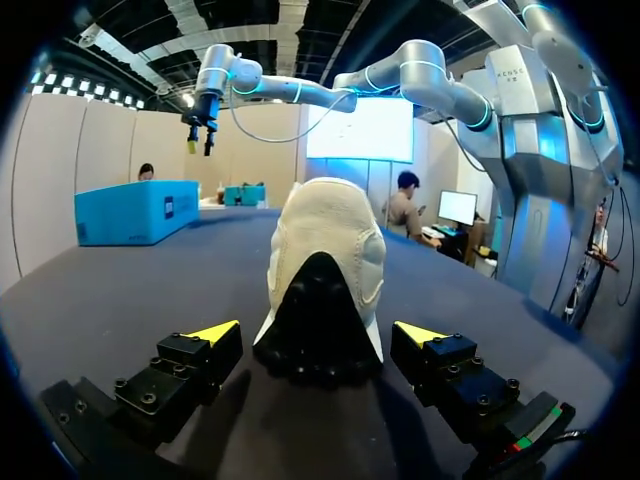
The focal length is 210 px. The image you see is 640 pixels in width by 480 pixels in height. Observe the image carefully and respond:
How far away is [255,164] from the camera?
89.47 inches

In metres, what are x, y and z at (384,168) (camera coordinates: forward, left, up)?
(2.105, -0.716, 0.825)

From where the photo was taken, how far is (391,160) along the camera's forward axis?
1740 mm

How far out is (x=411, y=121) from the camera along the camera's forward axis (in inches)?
61.26

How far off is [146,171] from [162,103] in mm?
3381

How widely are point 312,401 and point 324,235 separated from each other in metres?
0.099

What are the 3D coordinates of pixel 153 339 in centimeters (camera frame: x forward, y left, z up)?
(12.4, 13.8, -7.9)

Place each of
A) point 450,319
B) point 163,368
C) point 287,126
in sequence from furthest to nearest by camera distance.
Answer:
point 287,126
point 450,319
point 163,368

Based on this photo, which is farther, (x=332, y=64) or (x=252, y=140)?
(x=332, y=64)

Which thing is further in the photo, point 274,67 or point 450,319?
point 274,67

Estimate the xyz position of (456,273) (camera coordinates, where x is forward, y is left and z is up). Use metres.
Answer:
(0.313, -0.243, -0.050)

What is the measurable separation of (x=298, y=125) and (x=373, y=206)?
4.158 ft

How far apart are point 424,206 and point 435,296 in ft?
7.748

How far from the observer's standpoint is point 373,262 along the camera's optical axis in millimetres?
117

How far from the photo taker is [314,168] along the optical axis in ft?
7.363

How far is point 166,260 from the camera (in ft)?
0.948

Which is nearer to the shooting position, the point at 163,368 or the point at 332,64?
the point at 163,368

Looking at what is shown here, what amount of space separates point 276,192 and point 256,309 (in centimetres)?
231.2

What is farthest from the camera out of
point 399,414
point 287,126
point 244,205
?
point 287,126

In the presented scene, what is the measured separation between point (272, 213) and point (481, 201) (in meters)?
2.844

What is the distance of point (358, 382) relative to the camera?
0.384 ft

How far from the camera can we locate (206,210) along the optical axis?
895 mm

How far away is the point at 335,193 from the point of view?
4.16 inches
